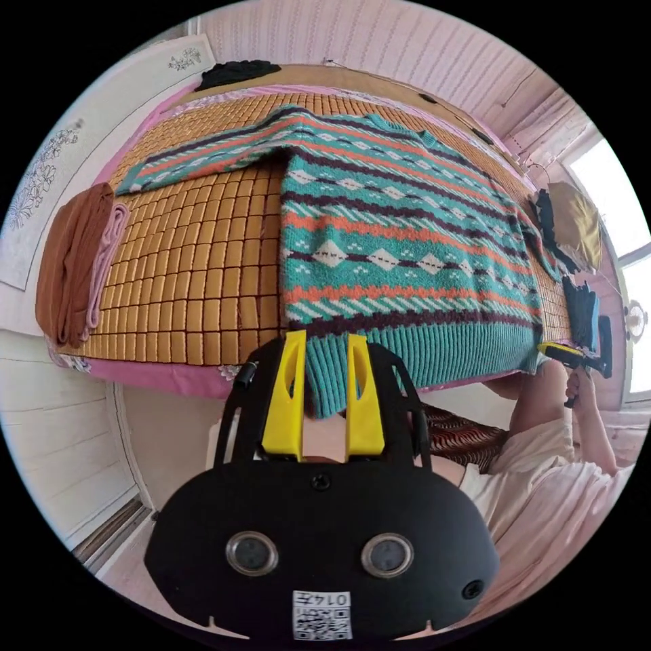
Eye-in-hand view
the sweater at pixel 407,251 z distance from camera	0.24m
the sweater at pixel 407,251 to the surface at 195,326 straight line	0.31m
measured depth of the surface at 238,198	0.25m
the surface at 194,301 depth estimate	0.23m
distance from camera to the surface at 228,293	0.24m
